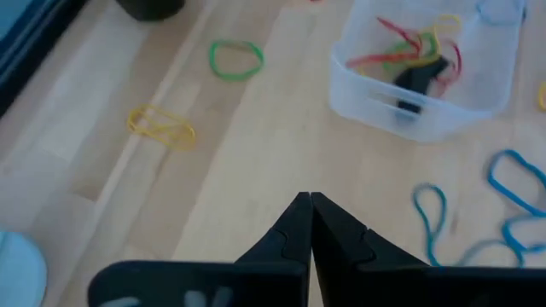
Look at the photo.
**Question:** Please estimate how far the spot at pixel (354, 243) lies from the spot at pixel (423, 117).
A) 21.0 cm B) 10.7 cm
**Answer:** A)

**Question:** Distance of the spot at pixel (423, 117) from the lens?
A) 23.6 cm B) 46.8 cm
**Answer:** A)

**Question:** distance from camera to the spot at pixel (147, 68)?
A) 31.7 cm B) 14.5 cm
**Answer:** A)

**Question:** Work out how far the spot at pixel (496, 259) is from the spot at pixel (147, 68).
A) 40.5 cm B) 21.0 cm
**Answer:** A)

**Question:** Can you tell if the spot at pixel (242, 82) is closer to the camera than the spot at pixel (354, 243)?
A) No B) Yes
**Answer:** A)

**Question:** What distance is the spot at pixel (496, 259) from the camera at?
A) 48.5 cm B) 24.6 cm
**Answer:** B)

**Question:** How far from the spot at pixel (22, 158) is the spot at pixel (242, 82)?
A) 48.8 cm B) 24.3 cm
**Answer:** B)

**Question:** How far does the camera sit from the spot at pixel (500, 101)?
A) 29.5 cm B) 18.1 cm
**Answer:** A)

